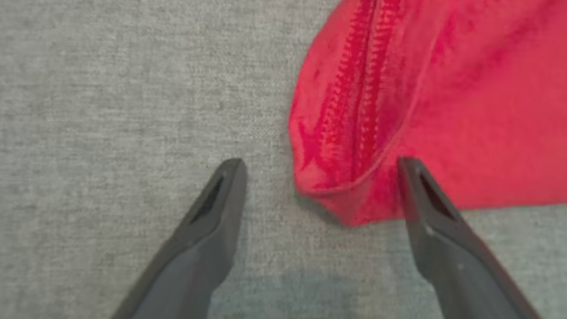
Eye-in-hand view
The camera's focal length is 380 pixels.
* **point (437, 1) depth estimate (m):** 0.105
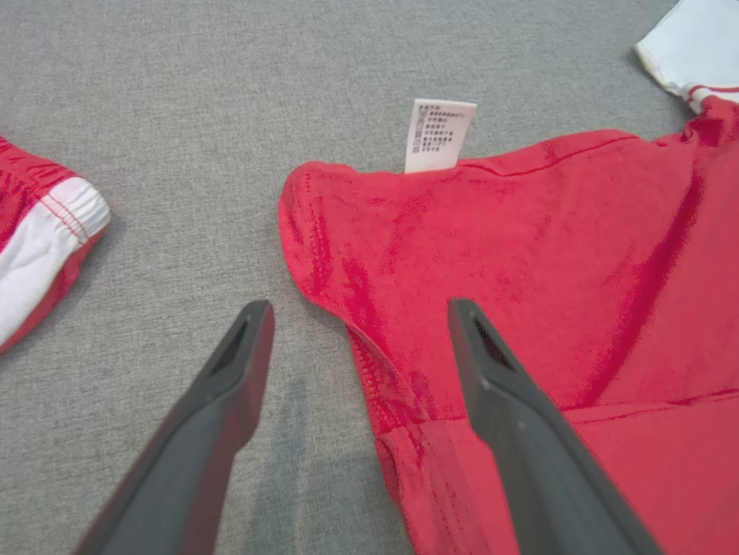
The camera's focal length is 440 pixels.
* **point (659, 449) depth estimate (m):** 0.158
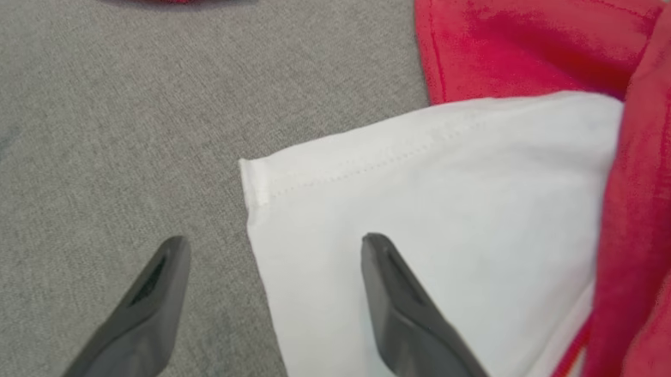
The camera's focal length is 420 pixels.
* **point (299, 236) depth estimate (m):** 0.137
